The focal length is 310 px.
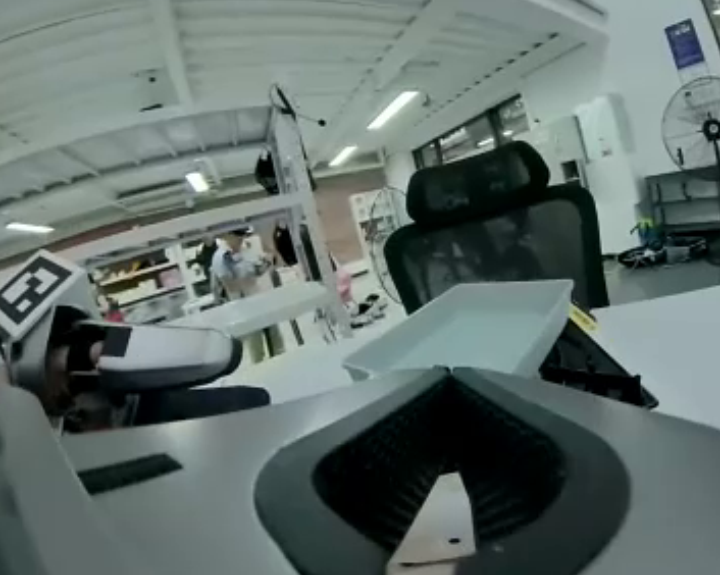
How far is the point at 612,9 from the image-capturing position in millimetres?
1582

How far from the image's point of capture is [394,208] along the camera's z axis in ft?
15.655

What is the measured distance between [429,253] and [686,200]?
10.139ft

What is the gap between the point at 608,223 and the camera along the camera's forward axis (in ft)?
7.722

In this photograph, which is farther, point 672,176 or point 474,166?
point 672,176

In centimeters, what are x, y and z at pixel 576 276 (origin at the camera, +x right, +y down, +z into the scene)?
(46.3, -0.6, 56.7)

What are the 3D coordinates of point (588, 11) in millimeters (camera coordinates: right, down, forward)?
(2060, -2643, 1649)

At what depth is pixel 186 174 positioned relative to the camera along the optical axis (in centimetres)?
410.1

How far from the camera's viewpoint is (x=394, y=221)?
15.752 feet

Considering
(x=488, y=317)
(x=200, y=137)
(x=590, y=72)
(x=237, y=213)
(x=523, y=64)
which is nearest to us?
(x=488, y=317)

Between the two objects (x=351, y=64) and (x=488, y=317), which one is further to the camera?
(x=351, y=64)

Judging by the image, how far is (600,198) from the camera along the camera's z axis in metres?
2.344

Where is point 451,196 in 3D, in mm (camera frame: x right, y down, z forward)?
(218, -218, 706)

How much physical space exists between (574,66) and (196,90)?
4.046m

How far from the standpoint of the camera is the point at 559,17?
158.8cm

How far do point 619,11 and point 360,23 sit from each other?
267.9cm

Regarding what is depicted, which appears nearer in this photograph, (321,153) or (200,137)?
(200,137)

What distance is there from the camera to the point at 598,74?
82.20 inches

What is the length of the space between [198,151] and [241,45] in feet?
4.176

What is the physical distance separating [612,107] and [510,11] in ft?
4.757

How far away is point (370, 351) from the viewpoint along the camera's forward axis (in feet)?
1.023

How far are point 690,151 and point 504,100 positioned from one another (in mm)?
2680

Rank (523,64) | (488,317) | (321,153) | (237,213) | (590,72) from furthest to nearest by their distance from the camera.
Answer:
(321,153) → (523,64) → (590,72) → (237,213) → (488,317)
